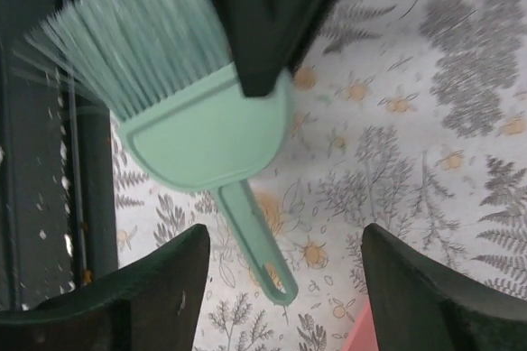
From the camera's view, which side of the brush handle located at (236, 203) faces away from the green brush located at (135, 36), left or right, so a sideways reach there won't hit the green brush located at (135, 36)?
=> right
Turn the picture a full 360 degrees. Is the green brush located at (135, 36) now to the right or left of the brush handle located at (236, 203)?
=> left
